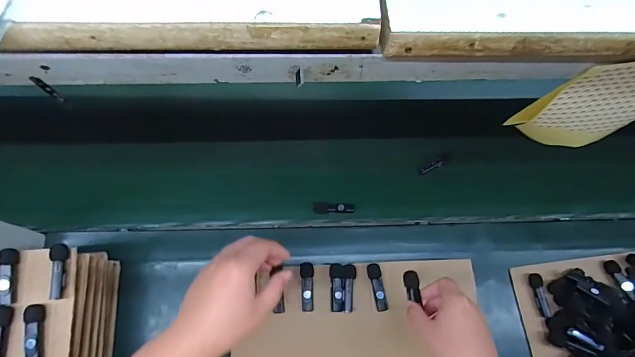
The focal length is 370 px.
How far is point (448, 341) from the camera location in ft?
1.271

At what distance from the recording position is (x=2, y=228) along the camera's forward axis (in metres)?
0.495

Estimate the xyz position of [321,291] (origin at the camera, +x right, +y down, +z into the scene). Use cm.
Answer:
(0.6, 16.4, 54.1)

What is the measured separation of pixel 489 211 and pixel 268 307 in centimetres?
45.3

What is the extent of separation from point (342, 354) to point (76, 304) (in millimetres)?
349

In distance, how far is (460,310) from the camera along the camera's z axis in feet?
1.297

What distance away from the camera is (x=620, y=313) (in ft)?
1.746

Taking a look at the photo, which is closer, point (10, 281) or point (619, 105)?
point (619, 105)

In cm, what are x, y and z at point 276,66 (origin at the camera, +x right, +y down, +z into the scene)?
(-2.4, -6.5, 21.5)

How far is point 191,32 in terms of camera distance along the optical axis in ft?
0.603

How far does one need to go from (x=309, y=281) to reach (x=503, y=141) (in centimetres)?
39.7

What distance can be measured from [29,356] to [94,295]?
93mm

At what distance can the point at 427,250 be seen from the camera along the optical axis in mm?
606

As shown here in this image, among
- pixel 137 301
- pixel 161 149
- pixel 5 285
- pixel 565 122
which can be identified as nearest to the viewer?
pixel 565 122

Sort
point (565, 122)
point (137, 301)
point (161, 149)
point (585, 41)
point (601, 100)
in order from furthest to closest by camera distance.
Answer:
point (161, 149)
point (137, 301)
point (565, 122)
point (601, 100)
point (585, 41)

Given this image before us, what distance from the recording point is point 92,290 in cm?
49.1

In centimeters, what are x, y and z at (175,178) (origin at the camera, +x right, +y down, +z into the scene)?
(-29.7, 0.1, 77.5)

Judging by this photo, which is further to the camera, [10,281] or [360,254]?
[360,254]

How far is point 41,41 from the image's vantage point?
0.184 m

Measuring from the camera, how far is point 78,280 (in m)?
0.464

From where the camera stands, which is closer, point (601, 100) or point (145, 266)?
point (601, 100)

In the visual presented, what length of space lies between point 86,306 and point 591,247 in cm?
77.1

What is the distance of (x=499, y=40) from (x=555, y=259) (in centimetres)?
54.6
